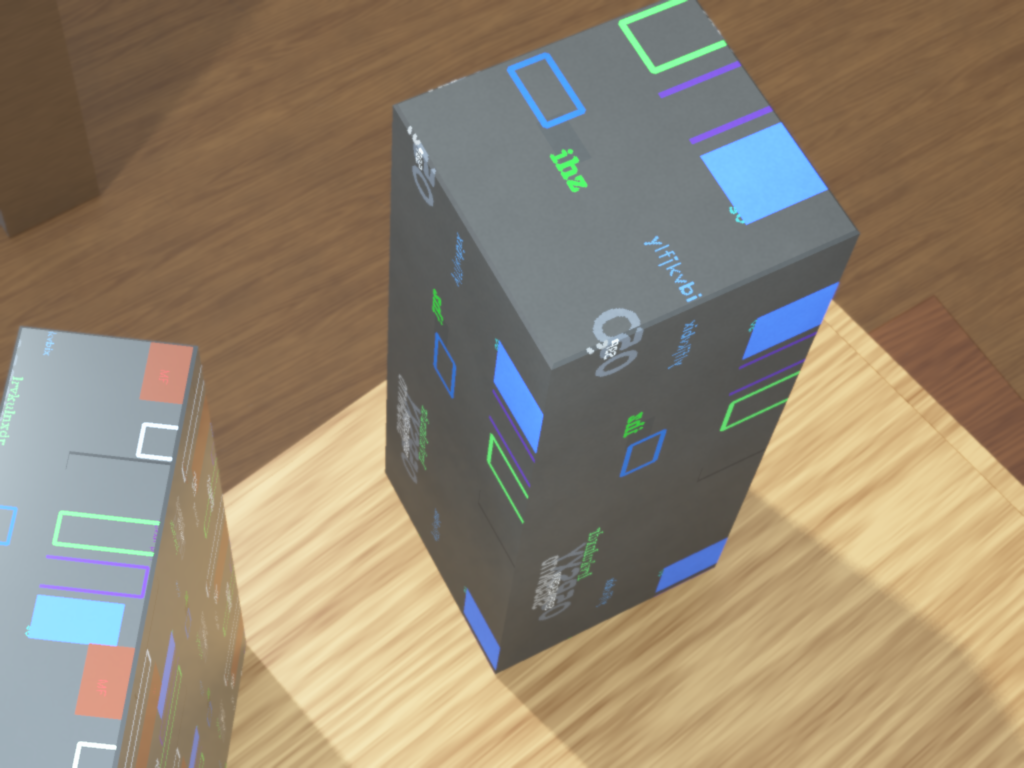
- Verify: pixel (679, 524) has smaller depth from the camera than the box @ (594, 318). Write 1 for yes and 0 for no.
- 0
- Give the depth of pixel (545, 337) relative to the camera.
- ~14.9 in
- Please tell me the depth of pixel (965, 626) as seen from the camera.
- ~22.0 in
